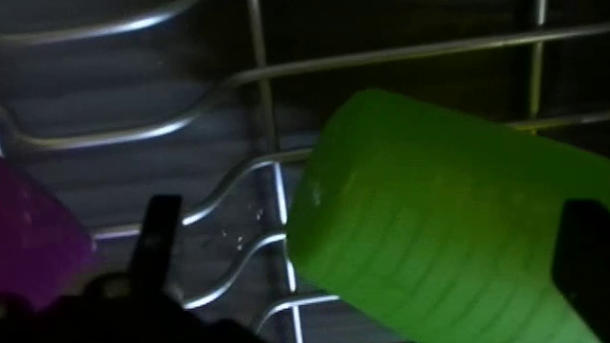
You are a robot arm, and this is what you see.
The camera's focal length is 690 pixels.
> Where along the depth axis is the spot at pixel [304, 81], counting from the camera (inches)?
8.8
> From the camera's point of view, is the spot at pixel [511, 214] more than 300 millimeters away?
No
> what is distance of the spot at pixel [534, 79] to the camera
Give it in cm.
23.0
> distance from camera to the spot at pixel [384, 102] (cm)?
19.1
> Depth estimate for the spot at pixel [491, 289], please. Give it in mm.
173
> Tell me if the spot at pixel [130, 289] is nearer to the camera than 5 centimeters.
No
